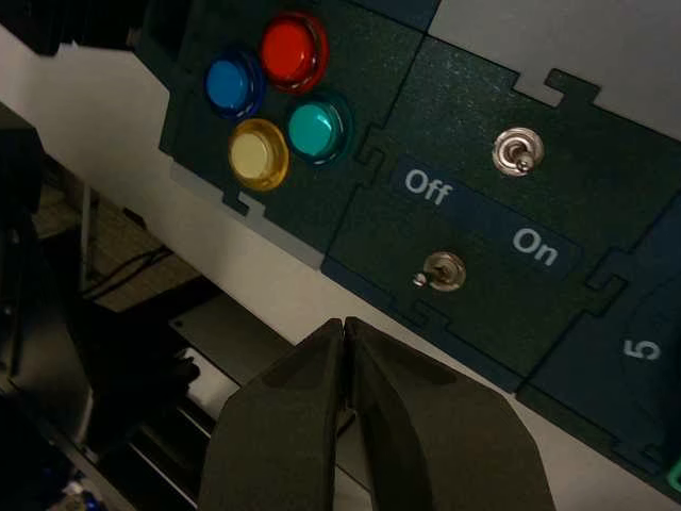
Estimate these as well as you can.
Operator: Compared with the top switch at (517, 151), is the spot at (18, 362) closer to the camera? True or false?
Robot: false
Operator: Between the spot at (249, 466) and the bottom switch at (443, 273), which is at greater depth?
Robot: The farther one is the bottom switch at (443, 273).
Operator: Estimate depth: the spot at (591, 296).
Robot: Maybe 16.9cm.
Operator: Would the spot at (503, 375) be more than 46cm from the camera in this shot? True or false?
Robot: false
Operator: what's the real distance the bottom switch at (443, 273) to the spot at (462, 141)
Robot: I'd say 5.3cm.
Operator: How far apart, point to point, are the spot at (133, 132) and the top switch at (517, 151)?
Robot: Roughly 30.9cm.
